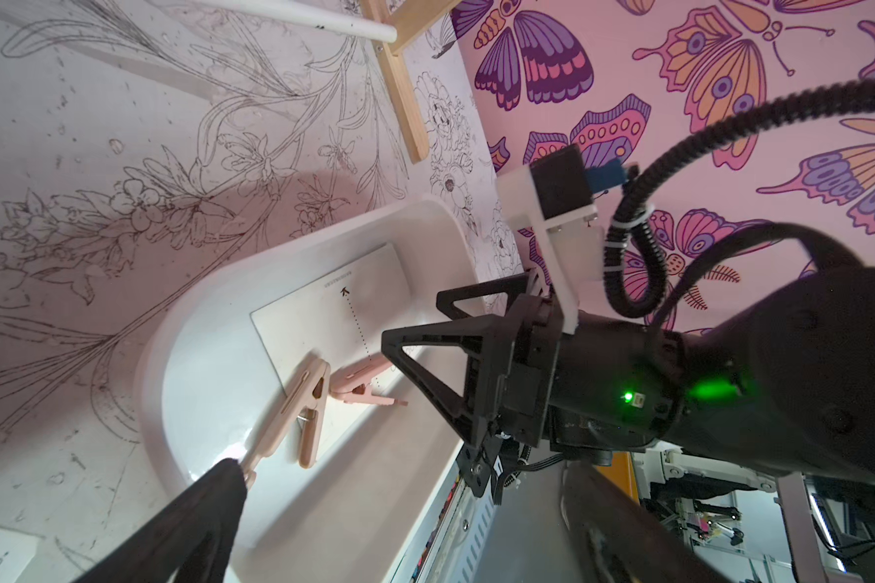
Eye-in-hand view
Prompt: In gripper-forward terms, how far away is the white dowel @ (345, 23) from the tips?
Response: Roughly 27.0 cm ahead of the tips.

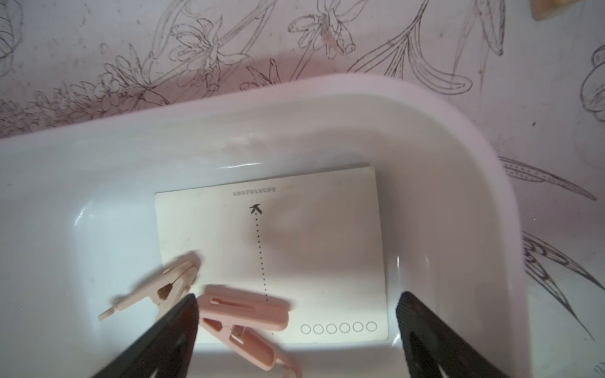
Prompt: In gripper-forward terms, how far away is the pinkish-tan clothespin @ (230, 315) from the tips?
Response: Roughly 1.8 cm ahead of the tips.

